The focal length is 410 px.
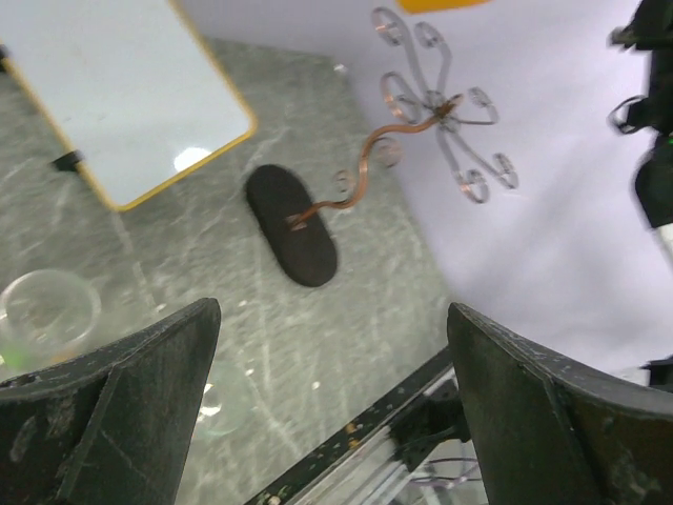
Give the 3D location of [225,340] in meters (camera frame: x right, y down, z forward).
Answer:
(-0.144, 0.112, 0.541)

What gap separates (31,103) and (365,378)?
1.948 feet

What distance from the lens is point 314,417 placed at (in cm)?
57.8

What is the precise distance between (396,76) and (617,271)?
0.584 metres

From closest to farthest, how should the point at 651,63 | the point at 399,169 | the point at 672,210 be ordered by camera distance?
the point at 651,63, the point at 672,210, the point at 399,169

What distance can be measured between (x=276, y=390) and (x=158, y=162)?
0.332 metres

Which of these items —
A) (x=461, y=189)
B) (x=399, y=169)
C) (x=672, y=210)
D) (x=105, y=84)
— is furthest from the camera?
(x=399, y=169)

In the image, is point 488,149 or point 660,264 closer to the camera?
point 660,264

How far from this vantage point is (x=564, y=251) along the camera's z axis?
0.767 metres

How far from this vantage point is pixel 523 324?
855mm

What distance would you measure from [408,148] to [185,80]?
21.57 inches

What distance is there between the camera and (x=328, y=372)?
62.0 cm

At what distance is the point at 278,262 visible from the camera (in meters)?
0.640

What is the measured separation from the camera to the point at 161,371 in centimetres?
10.3

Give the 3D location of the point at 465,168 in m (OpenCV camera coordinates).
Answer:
(0.271, -0.180, 0.857)

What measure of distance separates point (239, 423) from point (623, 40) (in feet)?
1.757

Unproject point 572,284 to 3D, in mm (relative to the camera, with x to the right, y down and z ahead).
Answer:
(447, 55, 770)

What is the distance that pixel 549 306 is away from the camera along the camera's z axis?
809mm

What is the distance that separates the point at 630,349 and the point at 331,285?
551mm

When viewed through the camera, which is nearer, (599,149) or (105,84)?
(105,84)

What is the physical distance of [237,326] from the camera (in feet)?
1.832

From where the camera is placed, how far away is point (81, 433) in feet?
0.237
